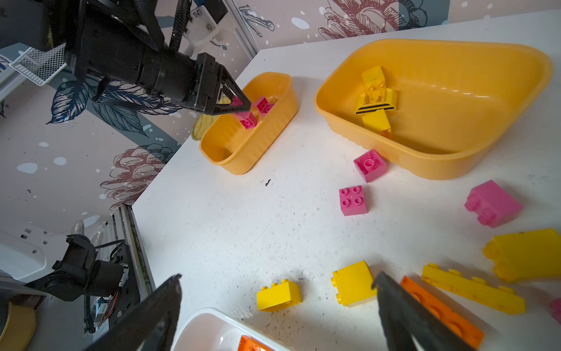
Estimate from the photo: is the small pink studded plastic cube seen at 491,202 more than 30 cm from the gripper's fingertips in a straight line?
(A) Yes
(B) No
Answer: B
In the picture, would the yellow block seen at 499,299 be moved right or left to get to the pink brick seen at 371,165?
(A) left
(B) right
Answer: A
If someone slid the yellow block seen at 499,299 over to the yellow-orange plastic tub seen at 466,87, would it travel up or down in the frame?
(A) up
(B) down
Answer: A
